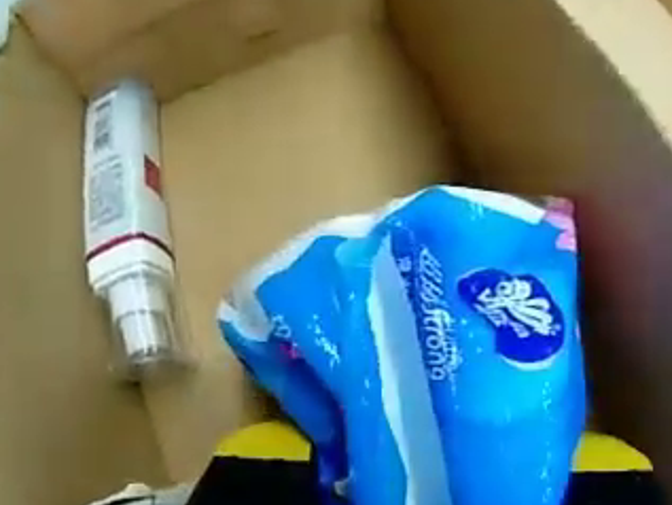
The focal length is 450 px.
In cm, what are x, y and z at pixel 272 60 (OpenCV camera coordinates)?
(-3.2, -8.7, 19.4)

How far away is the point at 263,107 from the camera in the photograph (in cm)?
18.4

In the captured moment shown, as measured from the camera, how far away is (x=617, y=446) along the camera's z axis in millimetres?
77

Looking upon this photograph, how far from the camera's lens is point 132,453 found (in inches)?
5.07

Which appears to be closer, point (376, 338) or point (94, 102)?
point (376, 338)

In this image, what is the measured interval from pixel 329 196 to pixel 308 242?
0.250 ft

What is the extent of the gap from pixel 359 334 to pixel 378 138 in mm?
114

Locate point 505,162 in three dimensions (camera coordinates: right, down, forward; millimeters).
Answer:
(52, -28, 131)

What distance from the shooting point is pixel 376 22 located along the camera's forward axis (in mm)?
192

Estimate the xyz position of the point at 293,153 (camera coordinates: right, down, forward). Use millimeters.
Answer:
(-17, -38, 174)

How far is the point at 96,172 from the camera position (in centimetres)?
15.6

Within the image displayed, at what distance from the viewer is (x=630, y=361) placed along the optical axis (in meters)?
0.094

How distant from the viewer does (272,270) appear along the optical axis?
0.297 feet

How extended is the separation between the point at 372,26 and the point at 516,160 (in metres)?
0.112

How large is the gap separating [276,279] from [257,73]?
0.448 ft

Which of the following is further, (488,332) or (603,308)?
(603,308)

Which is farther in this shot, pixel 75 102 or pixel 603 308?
pixel 75 102

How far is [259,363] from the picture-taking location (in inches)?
3.67

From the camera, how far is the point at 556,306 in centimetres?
7.2

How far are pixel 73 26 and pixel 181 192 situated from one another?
0.272ft

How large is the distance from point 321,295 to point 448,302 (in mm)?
23

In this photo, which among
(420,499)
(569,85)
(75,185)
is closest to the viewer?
(420,499)

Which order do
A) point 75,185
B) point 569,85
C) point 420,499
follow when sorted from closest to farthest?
point 420,499 → point 569,85 → point 75,185
